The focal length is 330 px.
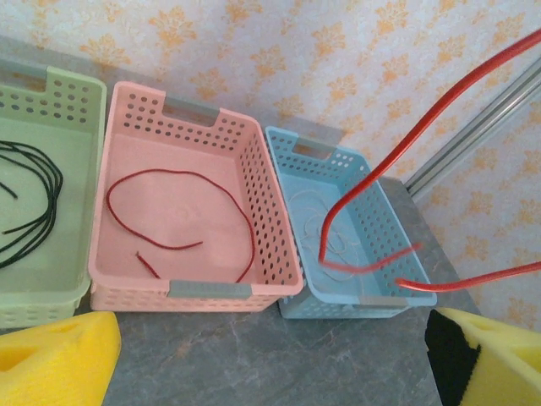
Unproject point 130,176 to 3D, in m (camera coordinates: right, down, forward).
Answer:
(-0.181, -0.036, 0.441)

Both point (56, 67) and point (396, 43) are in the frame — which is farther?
point (396, 43)

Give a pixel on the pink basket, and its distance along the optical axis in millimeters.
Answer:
[204, 127], 507 millimeters

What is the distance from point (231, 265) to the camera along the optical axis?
1.400 feet

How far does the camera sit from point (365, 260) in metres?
0.553

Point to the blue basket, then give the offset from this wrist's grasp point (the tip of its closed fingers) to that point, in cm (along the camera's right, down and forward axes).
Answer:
(321, 156), offset (9.8, -12.0, 50.2)

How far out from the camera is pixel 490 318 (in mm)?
657

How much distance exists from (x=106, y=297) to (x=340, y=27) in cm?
45.8

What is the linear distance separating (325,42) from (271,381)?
1.509 feet

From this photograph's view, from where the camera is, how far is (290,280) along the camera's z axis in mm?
370

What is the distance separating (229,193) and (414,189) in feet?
1.724

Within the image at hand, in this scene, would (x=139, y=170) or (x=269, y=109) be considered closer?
(x=139, y=170)

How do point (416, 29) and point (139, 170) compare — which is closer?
point (139, 170)

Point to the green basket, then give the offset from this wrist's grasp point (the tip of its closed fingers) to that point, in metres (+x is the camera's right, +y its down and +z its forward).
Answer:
(50,99), offset (-0.270, -0.165, 0.316)

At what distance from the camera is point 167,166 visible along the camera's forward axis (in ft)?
1.594

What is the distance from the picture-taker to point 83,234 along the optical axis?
1.123 ft

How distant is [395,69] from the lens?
21.94 inches

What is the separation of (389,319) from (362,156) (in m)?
0.281

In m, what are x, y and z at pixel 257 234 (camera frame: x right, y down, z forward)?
(-0.012, 0.043, 0.459)

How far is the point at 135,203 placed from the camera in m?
0.420
